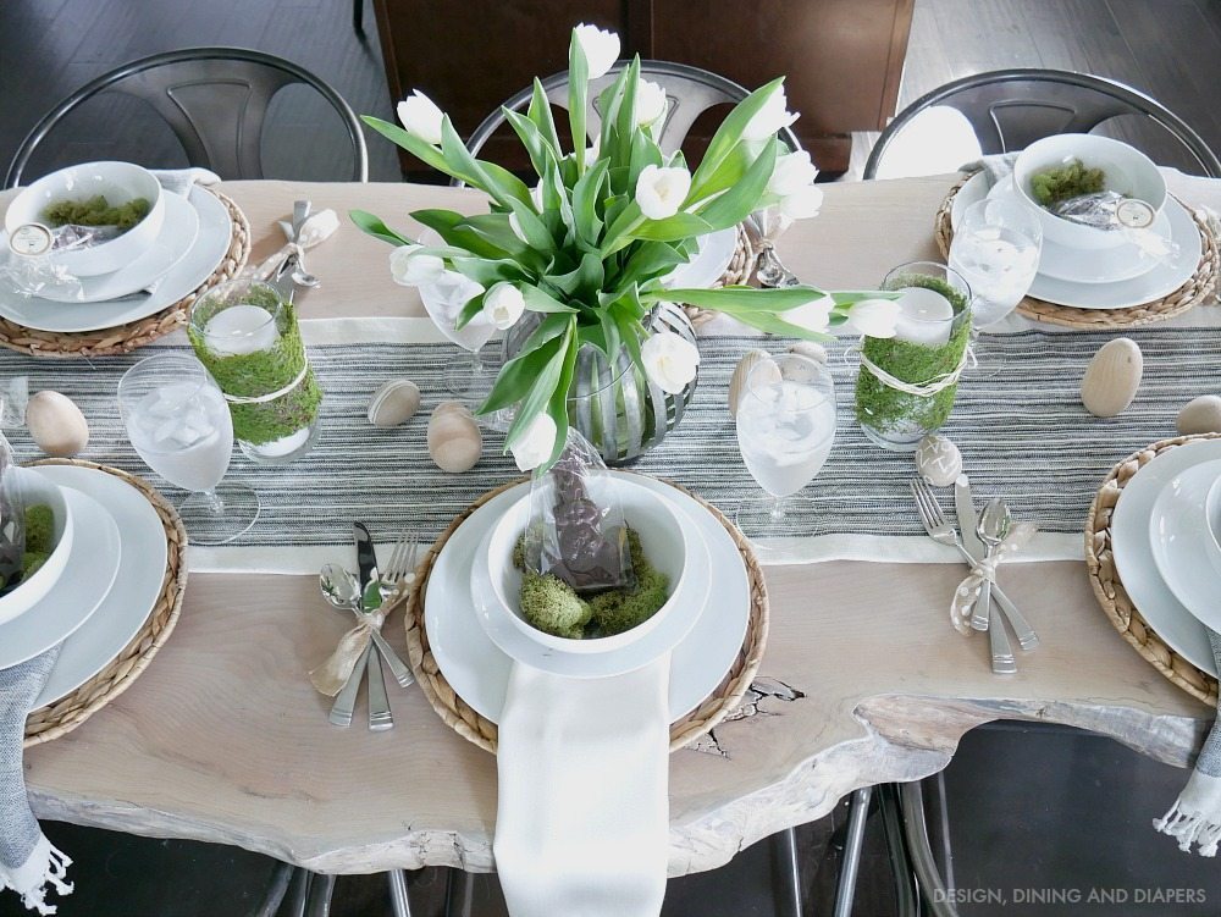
The estimated width of the white bowl at pixel (636, 517) is 0.19 m.
The width of the white dinner plate at pixel (685, 661) is 0.28 m.
The round glass vase at pixel (619, 391) is approximately 0.18 m in width.
From the image, the width of the white tulip bouquet at pixel (601, 233) is estimated at 0.37 m.
